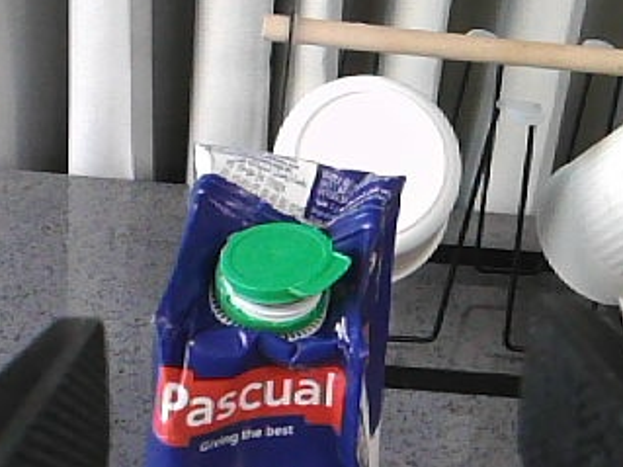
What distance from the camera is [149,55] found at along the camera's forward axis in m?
0.64

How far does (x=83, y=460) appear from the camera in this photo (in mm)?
104

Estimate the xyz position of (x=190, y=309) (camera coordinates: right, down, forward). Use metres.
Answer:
(-0.031, 0.019, 0.250)

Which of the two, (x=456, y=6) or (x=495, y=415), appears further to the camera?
(x=456, y=6)

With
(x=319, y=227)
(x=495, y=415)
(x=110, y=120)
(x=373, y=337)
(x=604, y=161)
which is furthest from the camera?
(x=110, y=120)

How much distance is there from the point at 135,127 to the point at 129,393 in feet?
0.77

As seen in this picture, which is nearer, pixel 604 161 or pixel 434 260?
pixel 604 161

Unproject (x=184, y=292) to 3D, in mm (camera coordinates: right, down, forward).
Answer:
(-33, 15, 251)

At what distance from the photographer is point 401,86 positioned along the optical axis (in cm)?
43.5

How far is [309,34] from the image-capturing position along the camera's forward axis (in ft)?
1.57

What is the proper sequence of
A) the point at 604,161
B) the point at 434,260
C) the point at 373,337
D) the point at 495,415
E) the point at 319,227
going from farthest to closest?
the point at 434,260
the point at 495,415
the point at 604,161
the point at 319,227
the point at 373,337

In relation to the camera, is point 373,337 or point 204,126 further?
point 204,126

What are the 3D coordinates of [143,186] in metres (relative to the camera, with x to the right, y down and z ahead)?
(-0.118, -0.033, 0.679)

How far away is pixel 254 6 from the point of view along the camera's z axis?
0.62 m

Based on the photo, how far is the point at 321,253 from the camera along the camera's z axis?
0.828 ft

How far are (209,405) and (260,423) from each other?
18 millimetres

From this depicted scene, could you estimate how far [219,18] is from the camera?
0.63 meters

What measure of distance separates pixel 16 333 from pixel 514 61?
300 millimetres

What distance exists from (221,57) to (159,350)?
41.9cm

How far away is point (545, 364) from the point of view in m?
0.11

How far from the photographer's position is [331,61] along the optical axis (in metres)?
0.58

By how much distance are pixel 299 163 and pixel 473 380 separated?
0.837 feet
